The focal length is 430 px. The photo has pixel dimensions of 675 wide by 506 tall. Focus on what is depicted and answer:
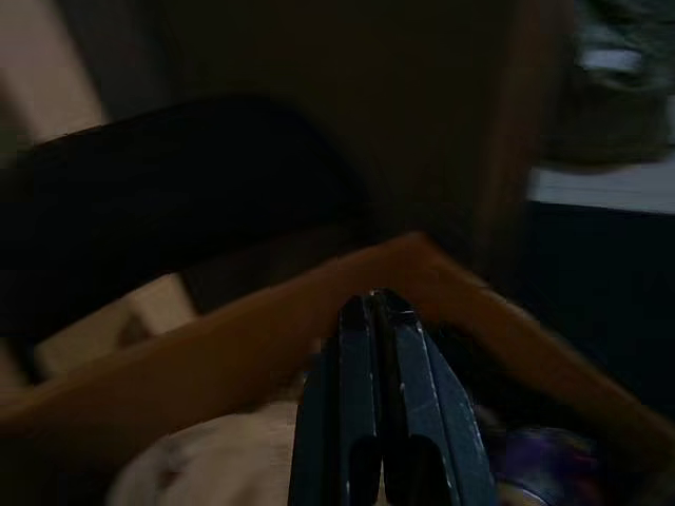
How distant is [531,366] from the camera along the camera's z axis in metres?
0.39

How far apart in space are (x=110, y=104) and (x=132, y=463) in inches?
16.41

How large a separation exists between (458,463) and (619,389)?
0.33 metres

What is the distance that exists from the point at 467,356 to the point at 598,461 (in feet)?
0.47

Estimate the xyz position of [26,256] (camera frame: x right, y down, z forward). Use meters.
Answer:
(-0.295, 0.005, 0.404)

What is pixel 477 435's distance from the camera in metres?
0.07

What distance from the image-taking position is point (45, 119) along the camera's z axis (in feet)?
1.85

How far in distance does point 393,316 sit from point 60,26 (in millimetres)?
569

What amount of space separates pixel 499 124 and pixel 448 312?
8.79 inches

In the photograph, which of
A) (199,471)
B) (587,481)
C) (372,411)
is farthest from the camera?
(199,471)

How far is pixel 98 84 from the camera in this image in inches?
20.67

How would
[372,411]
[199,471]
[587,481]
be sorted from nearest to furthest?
[372,411] < [587,481] < [199,471]

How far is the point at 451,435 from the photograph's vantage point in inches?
2.64

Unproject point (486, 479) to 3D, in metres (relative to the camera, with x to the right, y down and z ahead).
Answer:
(0.021, 0.034, 0.063)

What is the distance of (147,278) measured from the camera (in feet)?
1.51

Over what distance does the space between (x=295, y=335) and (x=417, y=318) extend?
367 millimetres

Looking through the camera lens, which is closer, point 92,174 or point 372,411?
point 372,411

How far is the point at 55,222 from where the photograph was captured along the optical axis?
41.4 centimetres

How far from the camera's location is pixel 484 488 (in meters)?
0.06

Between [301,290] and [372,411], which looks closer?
[372,411]

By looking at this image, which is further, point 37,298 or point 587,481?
point 37,298

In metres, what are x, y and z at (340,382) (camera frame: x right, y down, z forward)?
(0.000, 0.023, 0.077)

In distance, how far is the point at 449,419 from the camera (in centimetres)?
7.0
